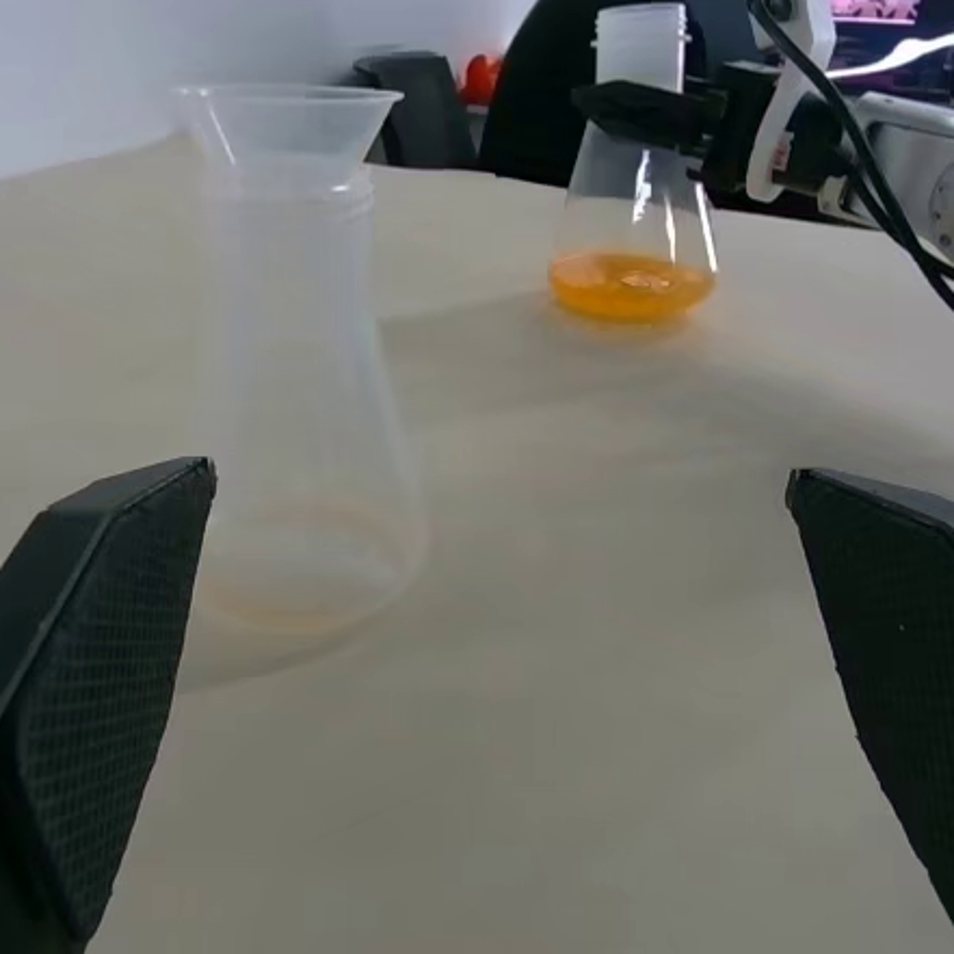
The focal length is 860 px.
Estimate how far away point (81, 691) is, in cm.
6.5
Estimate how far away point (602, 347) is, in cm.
42.4
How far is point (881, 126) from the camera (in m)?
0.36
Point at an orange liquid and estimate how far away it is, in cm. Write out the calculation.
Location: (600, 284)
Edges: (552, 286), (712, 286)
Size in pixels = 712 - 552 = 160 px
Actual size ≈ 8.3 cm
Distance = focal length × actual size / size in pixels = 860 × 8.3 / 160 = 44.6 cm
